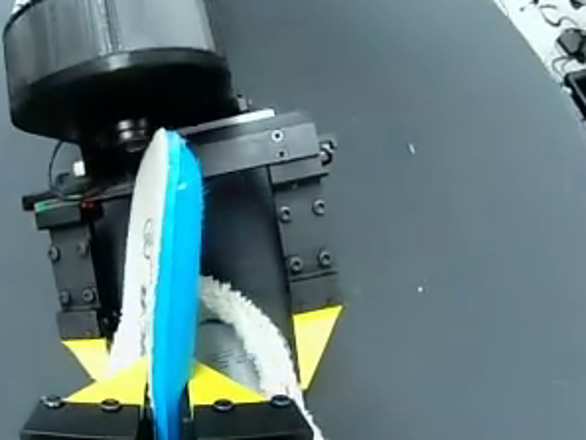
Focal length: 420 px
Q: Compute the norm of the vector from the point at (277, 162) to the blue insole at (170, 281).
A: roughly 2.9 in
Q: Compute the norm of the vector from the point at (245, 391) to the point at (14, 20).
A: roughly 4.5 in
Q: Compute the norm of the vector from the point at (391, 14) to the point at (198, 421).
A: roughly 11.1 in
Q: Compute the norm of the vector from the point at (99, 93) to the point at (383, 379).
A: roughly 6.5 in
